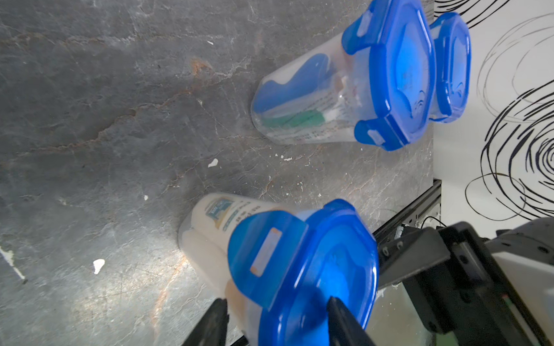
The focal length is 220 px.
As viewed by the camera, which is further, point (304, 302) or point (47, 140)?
point (47, 140)

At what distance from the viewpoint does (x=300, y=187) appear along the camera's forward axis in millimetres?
290

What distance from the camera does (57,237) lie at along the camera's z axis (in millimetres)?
145

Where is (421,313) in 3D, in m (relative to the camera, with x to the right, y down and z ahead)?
(0.120, 0.110, 0.176)

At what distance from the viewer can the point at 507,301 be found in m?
0.131

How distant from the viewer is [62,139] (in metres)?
0.146

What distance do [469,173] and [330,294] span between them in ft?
2.346

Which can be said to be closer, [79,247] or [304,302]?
[304,302]

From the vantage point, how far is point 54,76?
14.3cm

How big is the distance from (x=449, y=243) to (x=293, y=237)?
13.7 centimetres

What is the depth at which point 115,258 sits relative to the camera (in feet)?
0.544

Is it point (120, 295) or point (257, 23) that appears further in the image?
point (257, 23)

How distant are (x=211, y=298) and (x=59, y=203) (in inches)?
5.80

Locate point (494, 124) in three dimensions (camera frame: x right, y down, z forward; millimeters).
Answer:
(539, -111, 547)

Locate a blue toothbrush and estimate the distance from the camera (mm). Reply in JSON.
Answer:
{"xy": [290, 83], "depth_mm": 189}

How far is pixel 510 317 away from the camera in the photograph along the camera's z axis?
127 millimetres

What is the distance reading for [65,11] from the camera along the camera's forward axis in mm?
146

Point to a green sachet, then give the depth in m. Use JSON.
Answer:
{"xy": [290, 120], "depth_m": 0.195}

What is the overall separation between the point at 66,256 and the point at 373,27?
0.240 m
